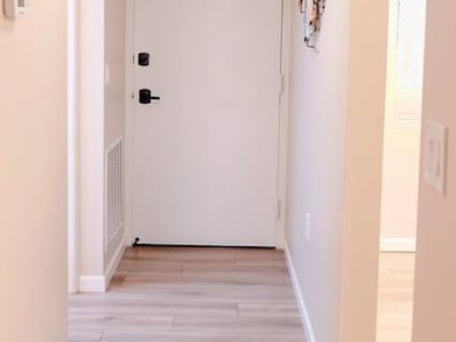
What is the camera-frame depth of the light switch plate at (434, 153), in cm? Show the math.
Edge pixels: (434, 121), (434, 190)
Physical size parallel to the image plane ≈ 13.9 cm
Size in the image = 190 - 121 = 69 px
Focal length ≈ 680 px
Distance = focal length · physical size / size in the image = 680 · 13.9 / 69 = 137.0 cm
